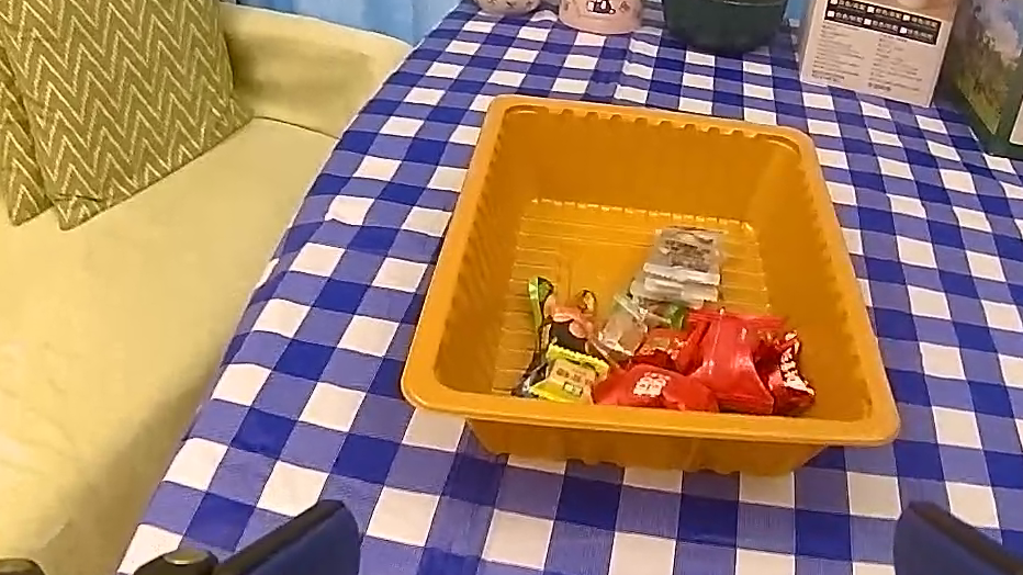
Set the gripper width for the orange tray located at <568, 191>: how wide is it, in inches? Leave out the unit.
8.4
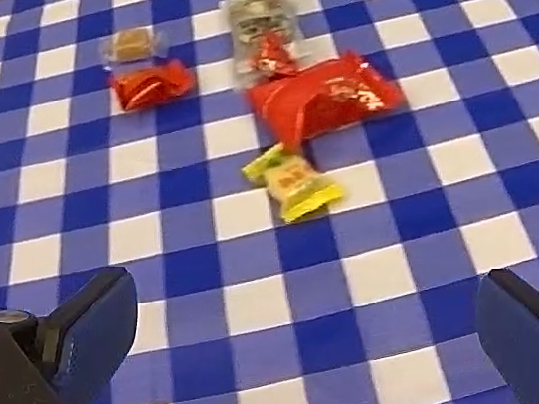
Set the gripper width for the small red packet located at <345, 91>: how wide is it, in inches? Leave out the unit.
1.4
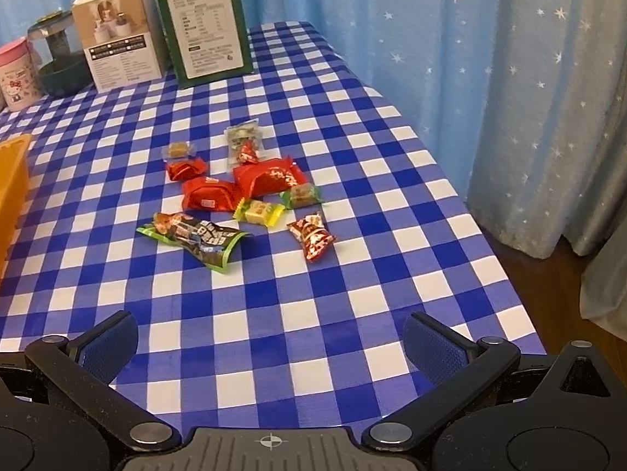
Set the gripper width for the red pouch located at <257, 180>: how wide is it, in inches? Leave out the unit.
1.4
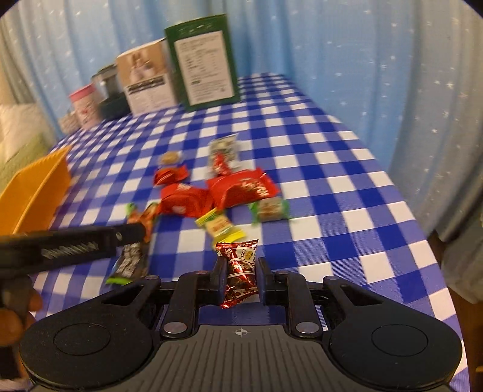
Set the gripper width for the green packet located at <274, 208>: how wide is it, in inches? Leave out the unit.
0.9
